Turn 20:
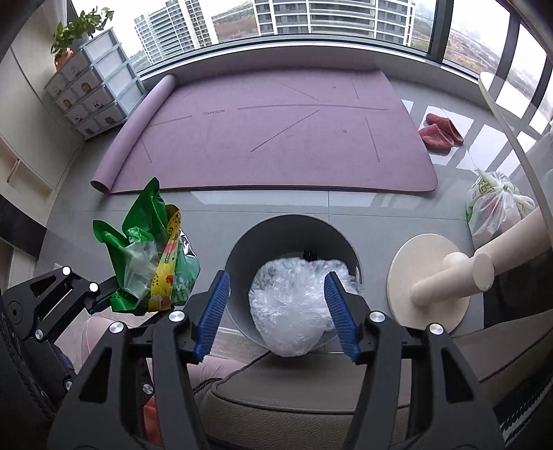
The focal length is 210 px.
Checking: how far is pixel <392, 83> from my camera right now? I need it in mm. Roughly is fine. 1008 mm.
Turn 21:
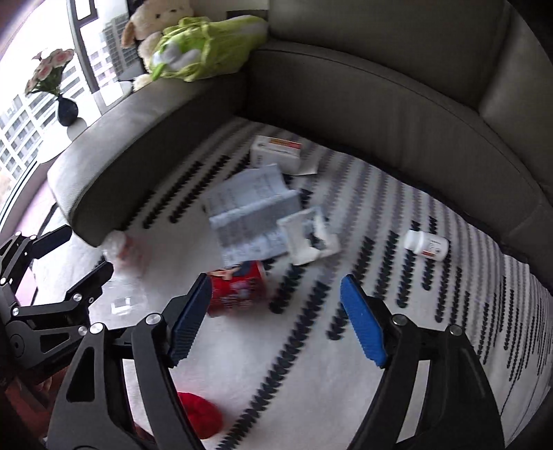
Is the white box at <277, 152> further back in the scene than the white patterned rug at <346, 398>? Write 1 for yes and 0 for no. 1
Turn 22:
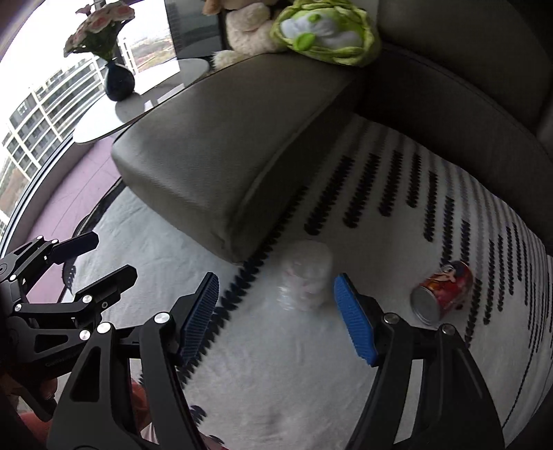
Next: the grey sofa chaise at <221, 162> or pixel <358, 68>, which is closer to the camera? The grey sofa chaise at <221, 162>.
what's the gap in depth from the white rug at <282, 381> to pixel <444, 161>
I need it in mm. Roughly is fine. 207 mm.
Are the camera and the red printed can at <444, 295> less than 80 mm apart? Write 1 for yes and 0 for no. 0
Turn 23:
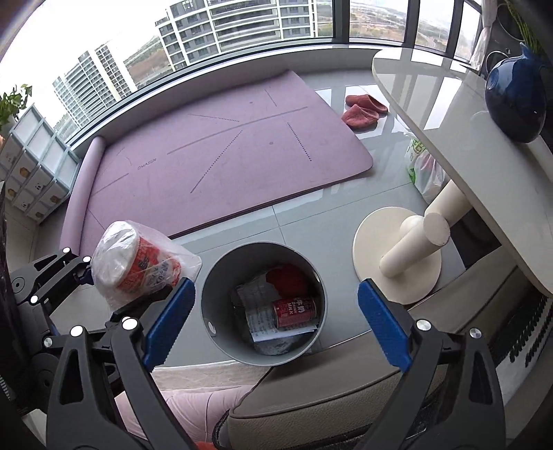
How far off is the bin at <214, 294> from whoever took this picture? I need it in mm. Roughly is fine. 410 mm.
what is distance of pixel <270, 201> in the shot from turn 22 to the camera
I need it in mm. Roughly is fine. 232 mm.
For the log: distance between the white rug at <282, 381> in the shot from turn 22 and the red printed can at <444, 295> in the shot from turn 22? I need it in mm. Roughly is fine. 229 mm.
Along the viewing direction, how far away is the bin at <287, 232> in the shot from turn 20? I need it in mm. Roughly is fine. 407 mm.
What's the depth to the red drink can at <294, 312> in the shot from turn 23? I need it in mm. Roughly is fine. 428 mm.
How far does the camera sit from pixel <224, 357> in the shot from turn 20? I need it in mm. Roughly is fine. 489 mm.
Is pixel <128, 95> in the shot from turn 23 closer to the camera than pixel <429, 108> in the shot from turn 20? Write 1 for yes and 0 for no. 0
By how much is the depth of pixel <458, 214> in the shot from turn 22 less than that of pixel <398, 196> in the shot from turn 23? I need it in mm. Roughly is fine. 388 mm.
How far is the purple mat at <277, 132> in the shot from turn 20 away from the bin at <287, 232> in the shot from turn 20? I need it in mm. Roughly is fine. 594 mm.
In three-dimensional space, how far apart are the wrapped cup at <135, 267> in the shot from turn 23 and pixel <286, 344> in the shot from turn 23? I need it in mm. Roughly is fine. 416 mm.
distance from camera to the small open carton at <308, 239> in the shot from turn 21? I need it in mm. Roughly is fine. 327 mm.
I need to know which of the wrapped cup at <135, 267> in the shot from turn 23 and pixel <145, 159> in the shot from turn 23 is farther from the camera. Pixel <145, 159> in the shot from turn 23.
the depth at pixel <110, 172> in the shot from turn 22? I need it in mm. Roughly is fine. 1027 mm.
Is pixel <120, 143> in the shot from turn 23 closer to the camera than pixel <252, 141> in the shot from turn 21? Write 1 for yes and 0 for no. 0
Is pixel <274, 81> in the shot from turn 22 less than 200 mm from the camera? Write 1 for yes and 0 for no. 0
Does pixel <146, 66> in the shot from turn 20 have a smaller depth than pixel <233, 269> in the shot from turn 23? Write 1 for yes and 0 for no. 0
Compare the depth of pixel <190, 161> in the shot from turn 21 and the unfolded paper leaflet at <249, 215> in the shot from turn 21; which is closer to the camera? The unfolded paper leaflet at <249, 215> in the shot from turn 21.
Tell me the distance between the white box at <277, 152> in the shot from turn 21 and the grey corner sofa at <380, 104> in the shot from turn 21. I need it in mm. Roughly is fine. 264 mm.
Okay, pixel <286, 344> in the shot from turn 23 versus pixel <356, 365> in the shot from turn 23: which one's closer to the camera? Pixel <356, 365> in the shot from turn 23.
